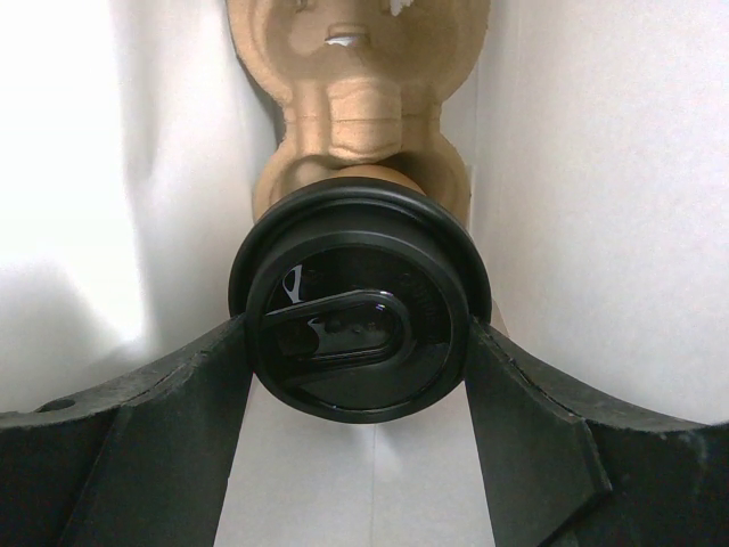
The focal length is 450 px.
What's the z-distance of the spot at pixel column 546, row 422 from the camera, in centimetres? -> 7.6 cm or so.
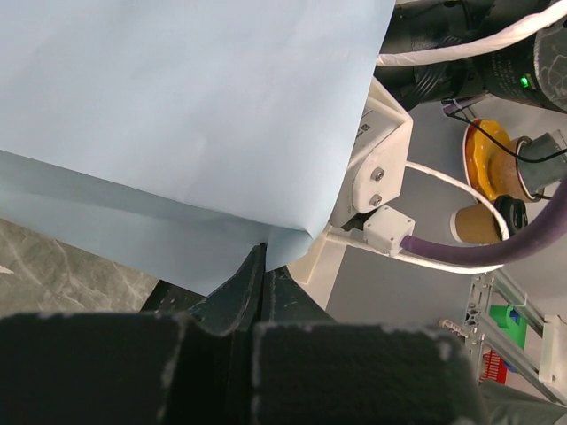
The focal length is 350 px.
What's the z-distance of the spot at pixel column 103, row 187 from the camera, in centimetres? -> 13.5 cm or so.
